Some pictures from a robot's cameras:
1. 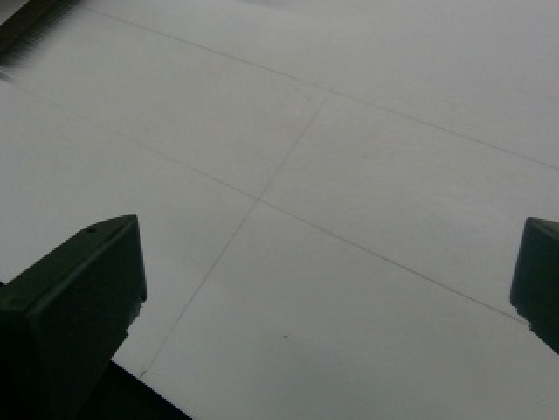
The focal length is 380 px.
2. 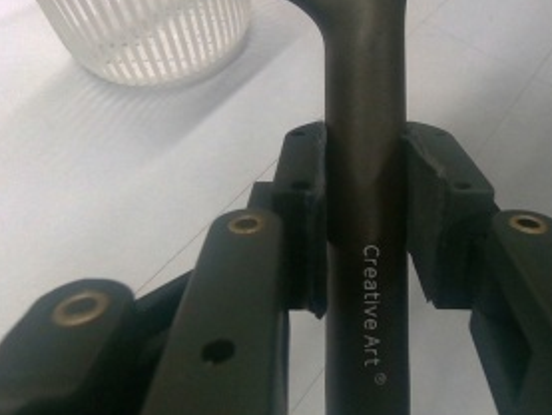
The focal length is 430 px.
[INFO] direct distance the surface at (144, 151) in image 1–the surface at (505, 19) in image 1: 269 millimetres
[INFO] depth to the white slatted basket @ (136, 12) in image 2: 239 millimetres
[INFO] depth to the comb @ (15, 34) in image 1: 316 millimetres
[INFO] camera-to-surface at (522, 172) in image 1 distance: 210 millimetres
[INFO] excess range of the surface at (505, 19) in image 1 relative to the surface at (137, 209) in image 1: 39 millimetres
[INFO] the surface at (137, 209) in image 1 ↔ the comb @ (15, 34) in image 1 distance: 215 millimetres
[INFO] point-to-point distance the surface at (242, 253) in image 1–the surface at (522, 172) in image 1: 164 millimetres
